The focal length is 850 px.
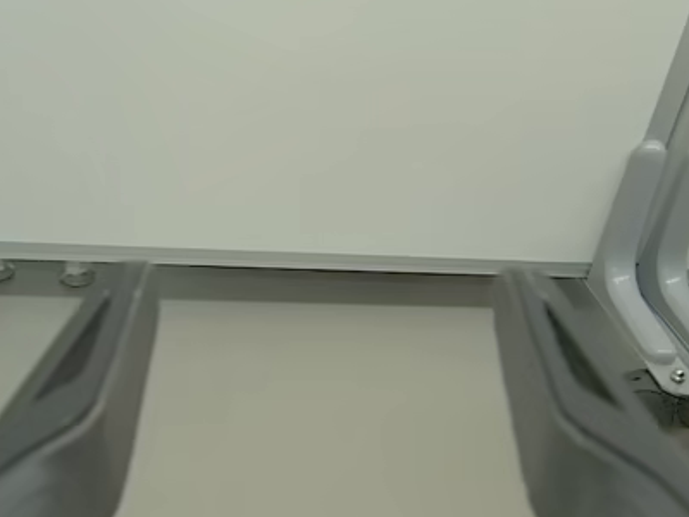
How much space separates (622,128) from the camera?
906 mm

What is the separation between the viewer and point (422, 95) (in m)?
0.84

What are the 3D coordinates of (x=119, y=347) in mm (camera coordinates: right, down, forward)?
(-24, 10, 91)

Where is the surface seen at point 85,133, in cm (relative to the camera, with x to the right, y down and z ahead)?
(-24.8, -12.0, 79.9)

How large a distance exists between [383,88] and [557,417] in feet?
2.52

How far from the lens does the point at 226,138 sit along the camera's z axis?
0.83 metres

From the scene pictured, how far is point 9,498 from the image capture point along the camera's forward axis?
0.07 m

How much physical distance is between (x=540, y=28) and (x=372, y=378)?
38.9 cm

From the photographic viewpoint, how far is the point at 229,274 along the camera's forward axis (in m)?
1.00

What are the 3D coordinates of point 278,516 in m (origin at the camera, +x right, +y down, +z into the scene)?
(-0.056, 0.223, 0.728)

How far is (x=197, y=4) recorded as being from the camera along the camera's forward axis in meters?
0.75

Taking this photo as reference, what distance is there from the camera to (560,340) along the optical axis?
0.317 feet

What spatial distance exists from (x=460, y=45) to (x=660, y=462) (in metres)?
0.78

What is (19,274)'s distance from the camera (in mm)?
933

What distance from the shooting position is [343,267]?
0.94m
